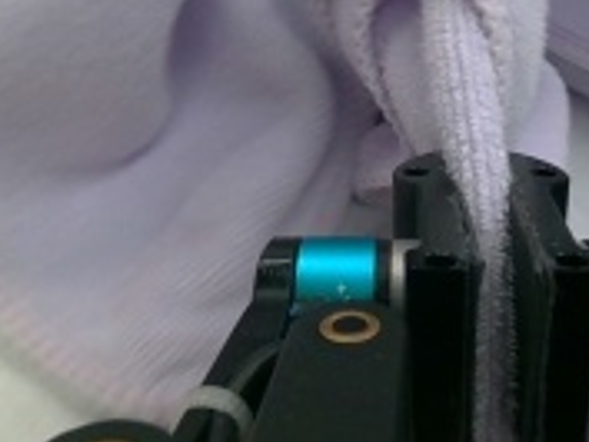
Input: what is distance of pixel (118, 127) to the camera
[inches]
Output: 4.6 inches
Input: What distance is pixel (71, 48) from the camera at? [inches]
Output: 4.0 inches
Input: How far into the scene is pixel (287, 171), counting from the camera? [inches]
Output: 5.0 inches
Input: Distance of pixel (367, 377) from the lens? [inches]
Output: 2.5 inches
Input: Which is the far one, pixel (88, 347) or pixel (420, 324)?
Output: pixel (88, 347)
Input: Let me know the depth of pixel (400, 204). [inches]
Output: 3.7 inches
